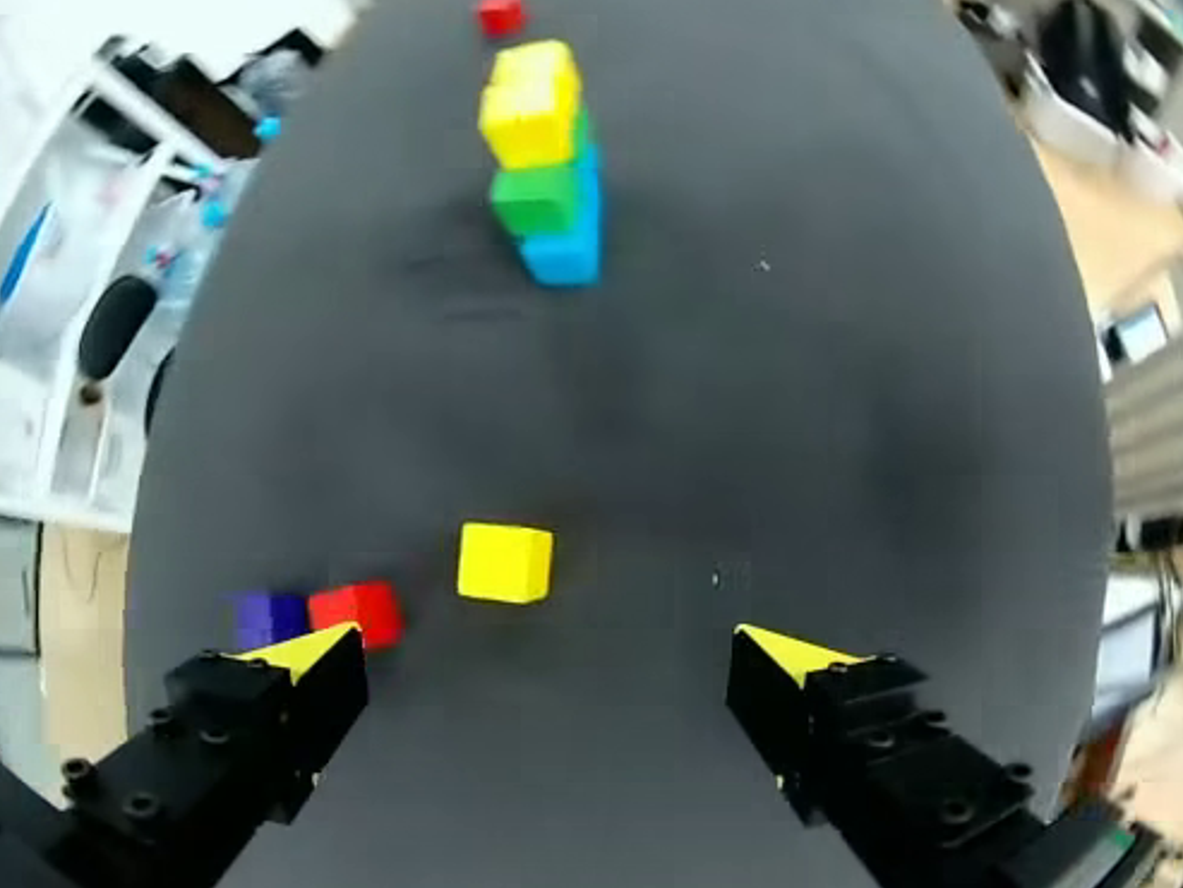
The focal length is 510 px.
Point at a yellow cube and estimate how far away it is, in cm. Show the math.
Location: (507, 558)
Endpoints: (500, 602), (507, 527)
Span in pixels = √((507 - 500)² + (602 - 527)²) = 75 px
Physical span ≈ 3.0 cm
Distance from the camera = focal length × physical span / span in pixels = 510 × 3.0 / 75 = 20.4 cm
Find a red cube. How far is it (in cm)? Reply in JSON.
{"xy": [368, 603], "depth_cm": 22.3}
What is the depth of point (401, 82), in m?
0.35
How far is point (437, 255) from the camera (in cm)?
28.3
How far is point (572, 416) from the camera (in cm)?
23.5
